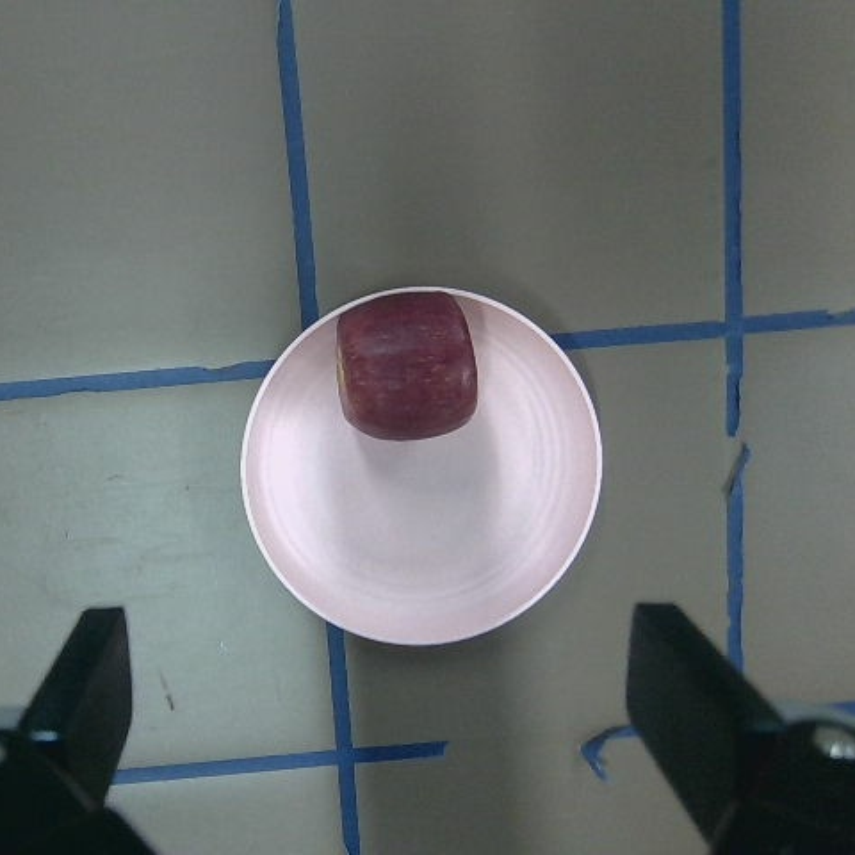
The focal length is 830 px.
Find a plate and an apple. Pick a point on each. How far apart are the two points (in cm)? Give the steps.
Plate: at (423, 542), depth ≈ 48.6 cm
Apple: at (407, 364), depth ≈ 39.3 cm
Offset across the image ≈ 9.9 cm
Depth offset = 48.6 - 39.3 = 9.3 cm
Distance = √(offset across the image² + depth offset²) = √(9.9² + 9.3²) = 13.6 cm
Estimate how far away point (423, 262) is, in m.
0.466
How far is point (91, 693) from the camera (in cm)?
12.3
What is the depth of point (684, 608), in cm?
49.9
